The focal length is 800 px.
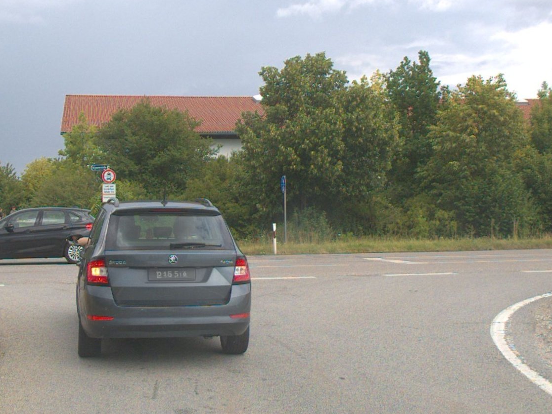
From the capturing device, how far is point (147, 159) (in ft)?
138

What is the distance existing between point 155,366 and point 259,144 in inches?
1117

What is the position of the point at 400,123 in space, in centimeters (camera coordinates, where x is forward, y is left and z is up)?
(4393, -674, 430)

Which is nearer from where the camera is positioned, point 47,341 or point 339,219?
point 47,341

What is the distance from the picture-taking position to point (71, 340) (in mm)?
8433

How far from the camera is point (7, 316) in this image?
10131mm

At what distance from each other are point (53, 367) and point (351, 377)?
2.67 m

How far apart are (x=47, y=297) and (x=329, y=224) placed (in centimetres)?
2850

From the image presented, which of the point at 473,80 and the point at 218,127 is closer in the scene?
the point at 473,80

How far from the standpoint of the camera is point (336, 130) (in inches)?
1364

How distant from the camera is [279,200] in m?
36.7

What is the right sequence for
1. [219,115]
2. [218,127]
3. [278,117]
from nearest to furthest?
[278,117], [218,127], [219,115]

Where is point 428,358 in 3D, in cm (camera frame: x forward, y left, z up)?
(785, -146, -139)

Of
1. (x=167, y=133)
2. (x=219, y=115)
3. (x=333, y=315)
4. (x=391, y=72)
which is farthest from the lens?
(x=219, y=115)

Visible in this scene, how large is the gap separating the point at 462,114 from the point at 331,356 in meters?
31.8

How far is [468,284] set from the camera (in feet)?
46.5

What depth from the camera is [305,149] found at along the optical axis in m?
34.8

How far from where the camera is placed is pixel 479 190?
36.8 meters

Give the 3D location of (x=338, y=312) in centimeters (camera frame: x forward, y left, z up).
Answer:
(1074, -83, -134)

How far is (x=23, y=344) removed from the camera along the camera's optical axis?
8.07m

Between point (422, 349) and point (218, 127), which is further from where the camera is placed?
point (218, 127)

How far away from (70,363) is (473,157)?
108 feet

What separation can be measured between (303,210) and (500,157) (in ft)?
35.6
